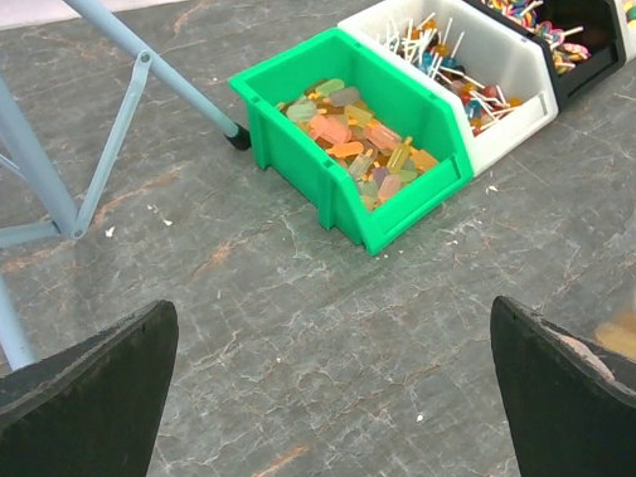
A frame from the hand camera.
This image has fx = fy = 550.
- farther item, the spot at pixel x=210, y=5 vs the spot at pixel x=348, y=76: spot at pixel x=210, y=5
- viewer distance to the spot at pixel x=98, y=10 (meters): 0.331
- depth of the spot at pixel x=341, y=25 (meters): 0.491
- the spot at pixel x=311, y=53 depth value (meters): 0.480
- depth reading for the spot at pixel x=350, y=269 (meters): 0.435
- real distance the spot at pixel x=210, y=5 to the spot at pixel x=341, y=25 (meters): 0.227
